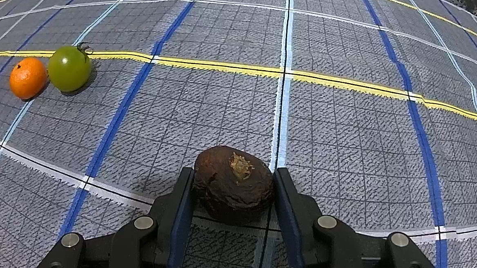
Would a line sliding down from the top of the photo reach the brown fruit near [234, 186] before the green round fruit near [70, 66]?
no
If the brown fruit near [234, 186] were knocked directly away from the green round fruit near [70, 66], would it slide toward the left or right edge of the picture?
right
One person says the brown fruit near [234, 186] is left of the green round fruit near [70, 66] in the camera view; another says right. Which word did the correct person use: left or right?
right
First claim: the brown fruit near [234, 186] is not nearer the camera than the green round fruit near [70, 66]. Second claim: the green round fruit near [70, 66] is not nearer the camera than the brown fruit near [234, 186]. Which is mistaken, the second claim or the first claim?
the first claim
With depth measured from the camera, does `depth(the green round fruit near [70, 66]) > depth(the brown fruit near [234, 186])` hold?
yes
